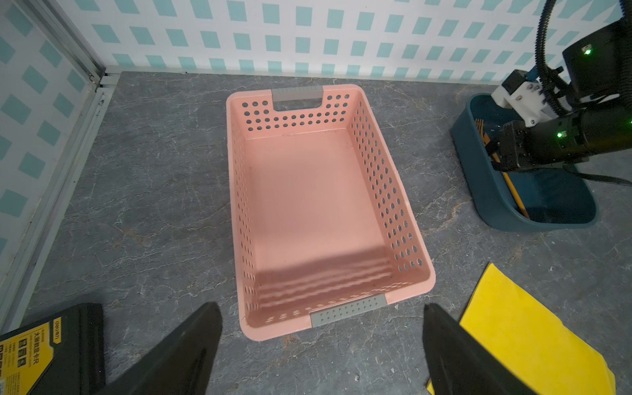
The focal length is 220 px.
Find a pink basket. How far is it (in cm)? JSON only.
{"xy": [318, 205], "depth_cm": 35.2}
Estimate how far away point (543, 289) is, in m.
0.34
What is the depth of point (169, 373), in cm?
7.1
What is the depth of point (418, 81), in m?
0.51
